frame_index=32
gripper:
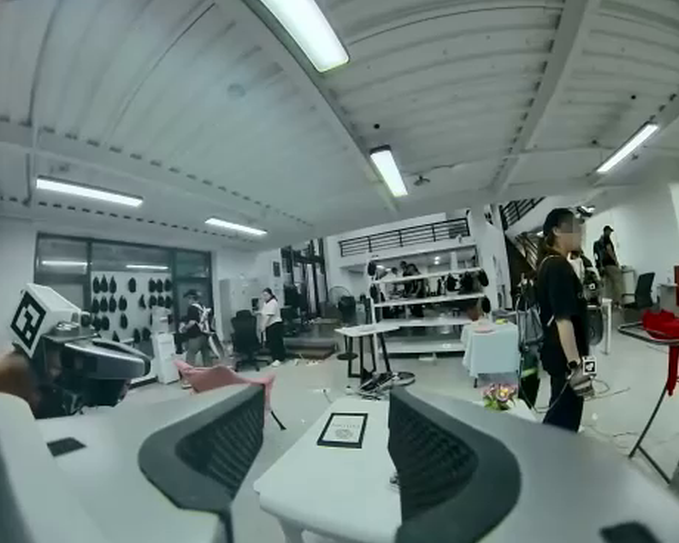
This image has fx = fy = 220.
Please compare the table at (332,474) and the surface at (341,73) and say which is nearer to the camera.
table at (332,474)
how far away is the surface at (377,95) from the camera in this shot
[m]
1.62
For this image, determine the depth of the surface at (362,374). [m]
2.84
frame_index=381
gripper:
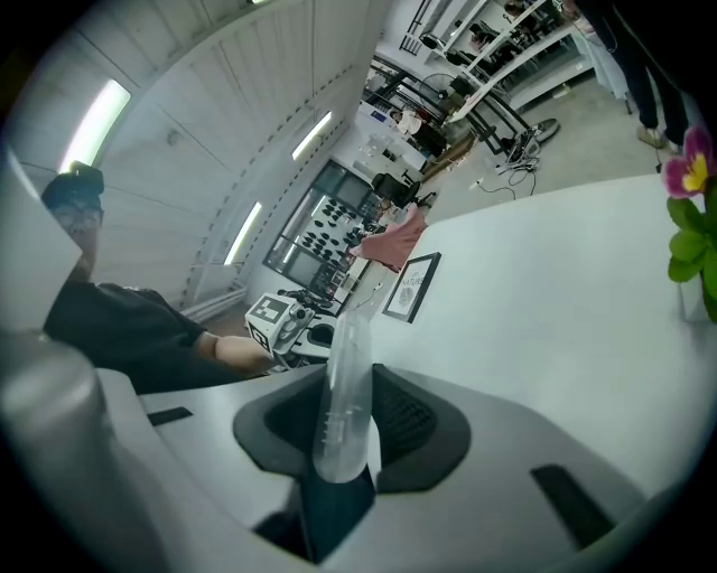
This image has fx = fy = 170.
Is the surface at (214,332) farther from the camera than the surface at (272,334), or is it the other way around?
surface at (214,332)
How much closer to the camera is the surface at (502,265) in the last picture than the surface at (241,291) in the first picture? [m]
4.43
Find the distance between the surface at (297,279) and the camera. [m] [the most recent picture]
4.37
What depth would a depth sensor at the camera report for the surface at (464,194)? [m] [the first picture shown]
3.81
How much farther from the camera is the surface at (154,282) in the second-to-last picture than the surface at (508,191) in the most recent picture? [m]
2.31
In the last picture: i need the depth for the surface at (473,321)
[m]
0.26
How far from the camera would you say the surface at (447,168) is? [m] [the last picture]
2.99
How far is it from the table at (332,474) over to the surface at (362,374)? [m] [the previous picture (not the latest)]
2.51
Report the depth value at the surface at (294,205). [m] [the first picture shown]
3.81
